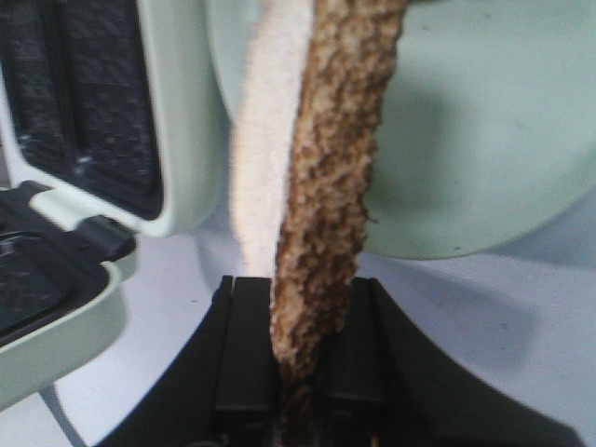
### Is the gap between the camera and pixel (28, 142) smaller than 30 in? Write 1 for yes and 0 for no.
1

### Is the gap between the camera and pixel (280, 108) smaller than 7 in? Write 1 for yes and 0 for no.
1

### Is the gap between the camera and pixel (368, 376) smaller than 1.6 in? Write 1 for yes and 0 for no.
0

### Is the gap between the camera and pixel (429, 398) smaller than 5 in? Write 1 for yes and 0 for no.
1

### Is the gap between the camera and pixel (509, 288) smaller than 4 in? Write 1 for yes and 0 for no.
0

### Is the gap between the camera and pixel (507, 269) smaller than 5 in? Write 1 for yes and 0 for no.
0

